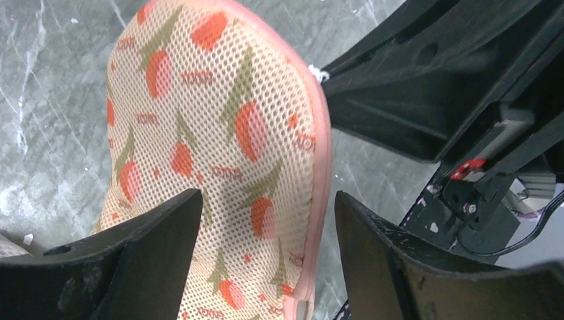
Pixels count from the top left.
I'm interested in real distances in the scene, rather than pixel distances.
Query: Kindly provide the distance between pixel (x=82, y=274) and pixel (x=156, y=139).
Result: Just about 12.7 cm.
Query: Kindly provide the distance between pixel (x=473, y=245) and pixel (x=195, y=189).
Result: Just about 32.9 cm.
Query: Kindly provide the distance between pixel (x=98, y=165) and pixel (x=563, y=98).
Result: Just about 28.6 cm.
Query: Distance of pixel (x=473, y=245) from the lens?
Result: 34.0 cm, roughly.
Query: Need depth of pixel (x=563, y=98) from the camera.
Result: 9.6 cm.
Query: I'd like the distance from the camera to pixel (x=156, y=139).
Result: Pixel (x=156, y=139) sits about 17.9 cm away.
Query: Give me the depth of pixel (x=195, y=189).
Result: It's about 14.2 cm away.
